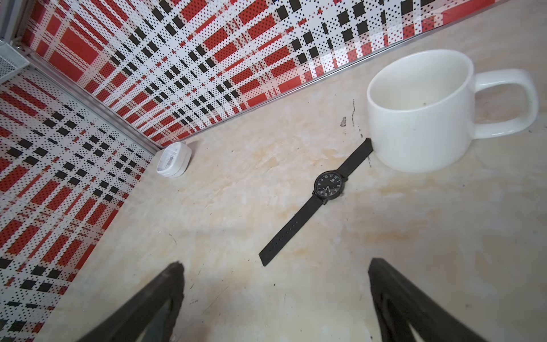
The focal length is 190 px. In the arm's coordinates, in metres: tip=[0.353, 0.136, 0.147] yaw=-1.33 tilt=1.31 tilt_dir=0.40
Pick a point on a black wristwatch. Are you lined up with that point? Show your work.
Black wristwatch: at (329, 182)
Where the gripper would land if lowered straight down: (348, 322)
Error right in the image ≈ 0.017 m (measured parallel to the ground, though from here the point appears left of the landing spot)
Error up in the image ≈ 0.142 m
Image right, in the arm's axes = (cos(yaw), sin(yaw)) = (cos(-1.33), sin(-1.33)) = (0.238, -0.971)
Image up, in the arm's axes = (-sin(yaw), cos(yaw)) = (0.971, 0.238)
Move = error right * image right + error up * image up = 0.017 * (0.238, -0.971) + 0.142 * (0.971, 0.238) = (0.142, 0.017) m
Goal = tip + move = (0.353, 0.136) + (0.142, 0.017) = (0.495, 0.153) m
Distance to move = sqrt(0.142^2 + 0.017^2) = 0.143 m
Lined up (within 0.02 m)? 0.143 >= 0.02, so no
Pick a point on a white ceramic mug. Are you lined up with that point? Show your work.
White ceramic mug: at (420, 93)
Where the gripper would land if lowered straight down: (348, 322)
Error right in the image ≈ 0.143 m
Error up in the image ≈ 0.166 m
Image right, in the arm's axes = (cos(yaw), sin(yaw)) = (cos(-1.33), sin(-1.33)) = (0.238, -0.971)
Image up, in the arm's axes = (-sin(yaw), cos(yaw)) = (0.971, 0.238)
Move = error right * image right + error up * image up = 0.143 * (0.238, -0.971) + 0.166 * (0.971, 0.238) = (0.195, -0.099) m
Goal = tip + move = (0.353, 0.136) + (0.195, -0.099) = (0.548, 0.037) m
Distance to move = sqrt(0.195^2 + (-0.099)^2) = 0.219 m
Lined up (within 0.02 m)? 0.219 >= 0.02, so no
